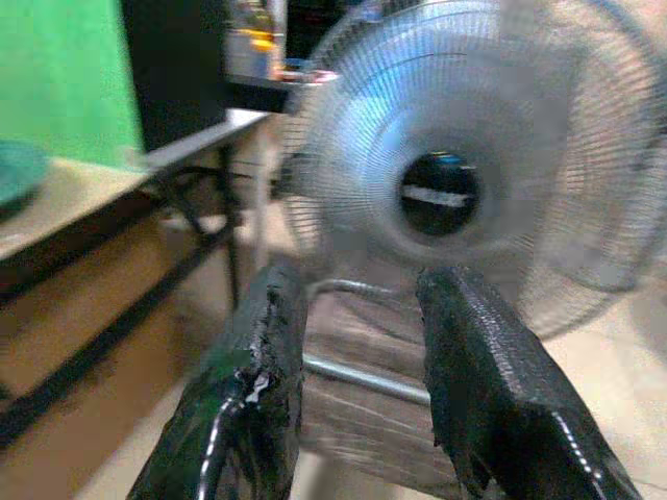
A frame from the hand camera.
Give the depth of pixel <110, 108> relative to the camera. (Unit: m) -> about 0.472 meters
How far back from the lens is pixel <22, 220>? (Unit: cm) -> about 38.5 centimeters
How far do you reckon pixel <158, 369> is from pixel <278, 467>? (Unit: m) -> about 0.980 meters
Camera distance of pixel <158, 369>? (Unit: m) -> about 0.939 meters
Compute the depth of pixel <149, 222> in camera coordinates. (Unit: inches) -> about 32.7 inches
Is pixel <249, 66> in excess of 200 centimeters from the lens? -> no
